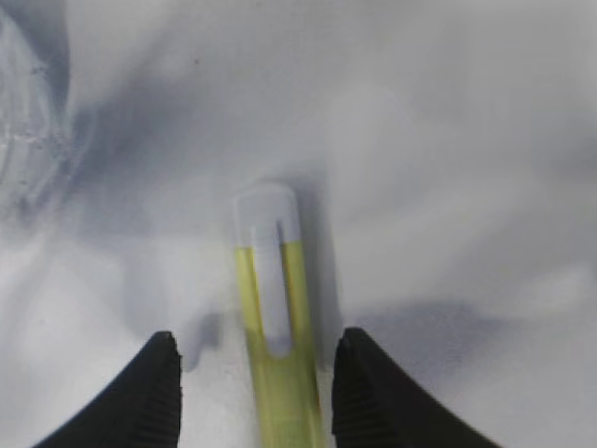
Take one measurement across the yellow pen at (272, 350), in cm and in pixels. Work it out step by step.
Physical span ≈ 1.5 cm
Edges: (248, 353), (313, 346)
Apparent span = √((313 - 248)² + (353 - 346)²) = 65 px
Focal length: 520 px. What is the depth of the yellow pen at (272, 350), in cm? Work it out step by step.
Distance = focal length · physical span / apparent span = 520 · 1.5 / 65 = 12.0 cm
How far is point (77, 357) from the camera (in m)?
0.134
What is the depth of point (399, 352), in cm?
12.6
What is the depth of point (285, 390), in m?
0.120
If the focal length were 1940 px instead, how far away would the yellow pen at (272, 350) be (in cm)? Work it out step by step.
Distance = focal length · physical span / apparent span = 1940 · 1.5 / 65 = 44.8 cm
